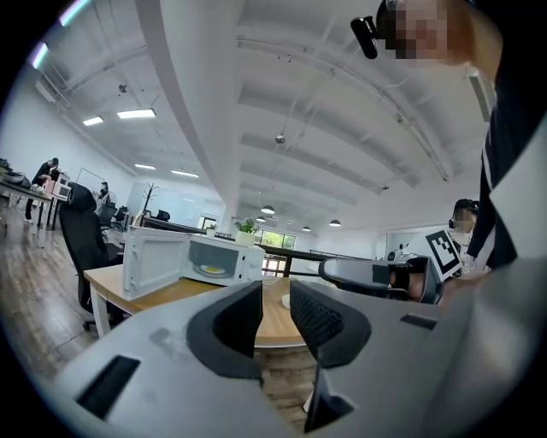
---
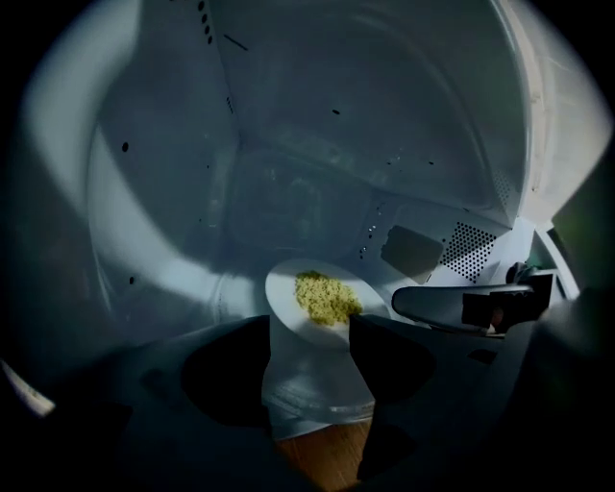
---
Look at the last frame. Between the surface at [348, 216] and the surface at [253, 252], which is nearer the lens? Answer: the surface at [253, 252]
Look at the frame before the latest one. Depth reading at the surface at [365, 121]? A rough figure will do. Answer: approximately 6 feet
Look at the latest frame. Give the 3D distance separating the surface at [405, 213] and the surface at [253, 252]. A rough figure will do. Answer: approximately 1 foot
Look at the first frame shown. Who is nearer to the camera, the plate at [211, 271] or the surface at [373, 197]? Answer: the plate at [211, 271]
